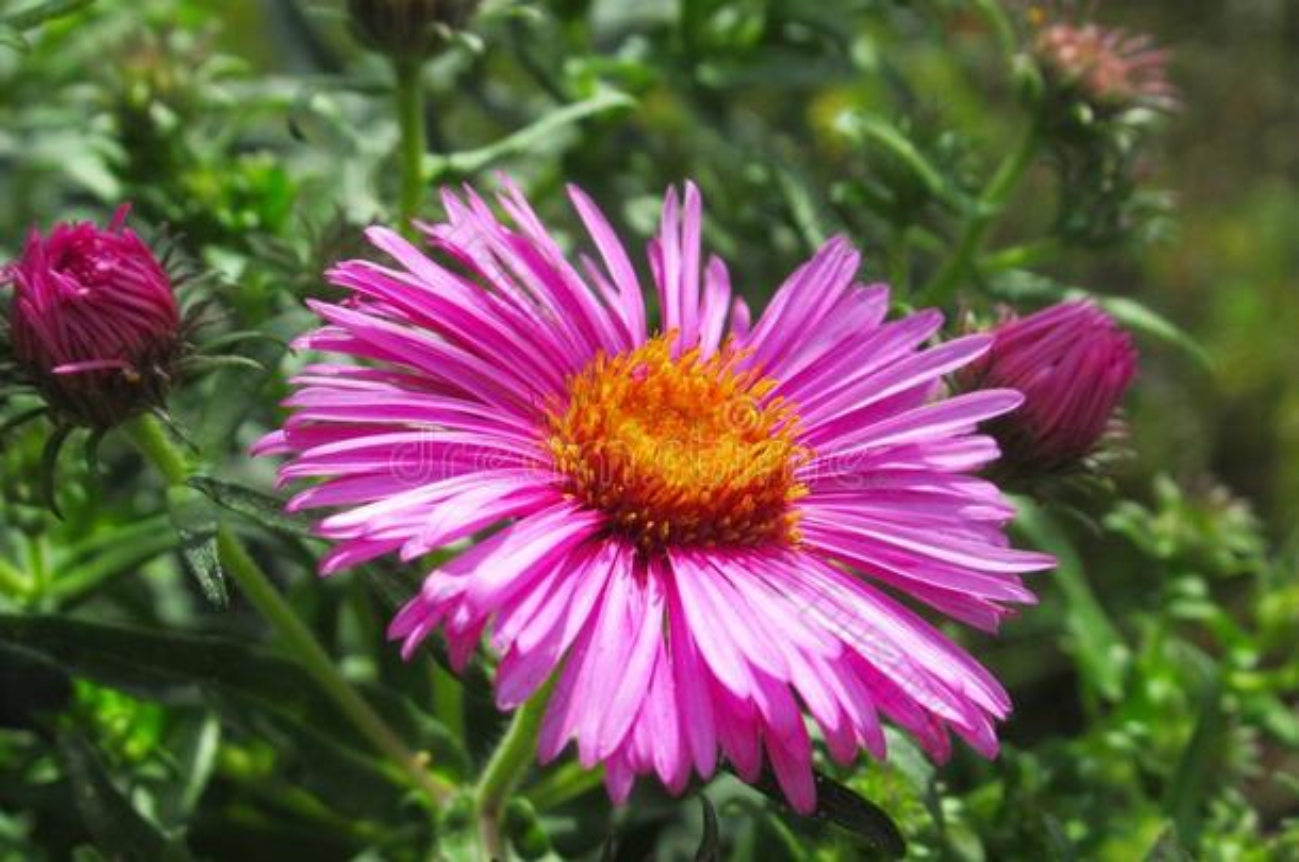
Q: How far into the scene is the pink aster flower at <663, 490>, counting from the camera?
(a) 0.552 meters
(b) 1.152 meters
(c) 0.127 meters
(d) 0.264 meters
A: c
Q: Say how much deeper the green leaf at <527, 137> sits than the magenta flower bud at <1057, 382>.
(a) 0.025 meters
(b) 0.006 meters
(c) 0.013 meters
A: a
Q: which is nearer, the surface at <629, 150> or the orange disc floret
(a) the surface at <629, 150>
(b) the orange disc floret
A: b
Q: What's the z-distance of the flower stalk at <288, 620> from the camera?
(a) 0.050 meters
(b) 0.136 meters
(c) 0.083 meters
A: b
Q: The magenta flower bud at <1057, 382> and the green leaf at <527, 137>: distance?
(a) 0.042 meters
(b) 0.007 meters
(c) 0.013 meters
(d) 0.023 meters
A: a
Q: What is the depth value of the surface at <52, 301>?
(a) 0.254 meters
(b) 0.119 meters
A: b
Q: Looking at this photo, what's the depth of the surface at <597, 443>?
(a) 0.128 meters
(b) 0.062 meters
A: a
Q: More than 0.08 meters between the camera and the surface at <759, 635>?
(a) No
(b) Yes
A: b
